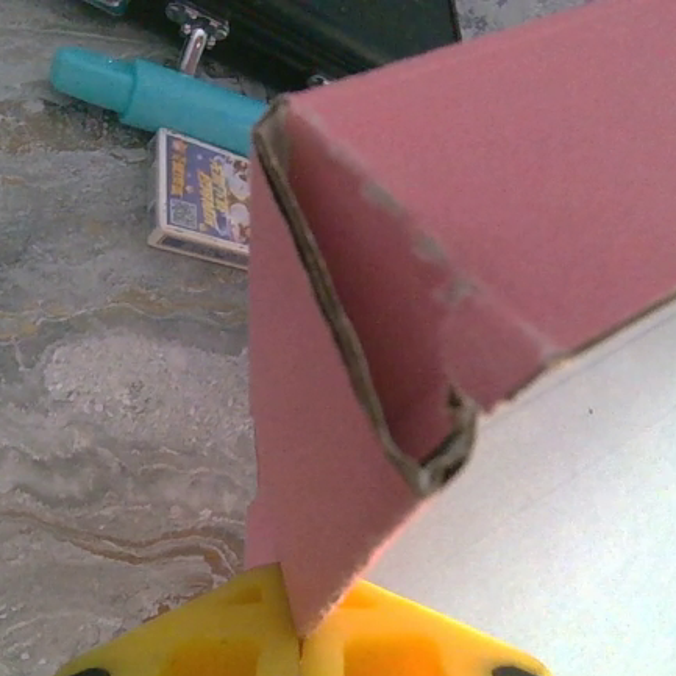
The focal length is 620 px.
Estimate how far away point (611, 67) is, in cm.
6.1
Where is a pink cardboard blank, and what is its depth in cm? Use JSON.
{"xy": [473, 206], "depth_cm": 5.1}
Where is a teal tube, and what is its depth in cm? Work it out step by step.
Position in the image: (153, 97)
Edge pixels: (143, 128), (165, 68)
Apparent span = √((165 - 143)² + (128 - 68)²) = 64 px
Real span ≈ 3.1 cm
Distance from the camera = focal length · real span / apparent span = 620 · 3.1 / 64 = 30.0 cm
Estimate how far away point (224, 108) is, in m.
0.320
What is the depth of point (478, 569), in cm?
16.5
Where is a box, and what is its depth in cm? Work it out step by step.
Position in the image: (199, 206)
Edge pixels: (198, 257), (202, 143)
Apparent span = √((202 - 198)² + (257 - 143)²) = 114 px
Real span ≈ 6.2 cm
Distance from the camera = focal length · real span / apparent span = 620 · 6.2 / 114 = 33.7 cm
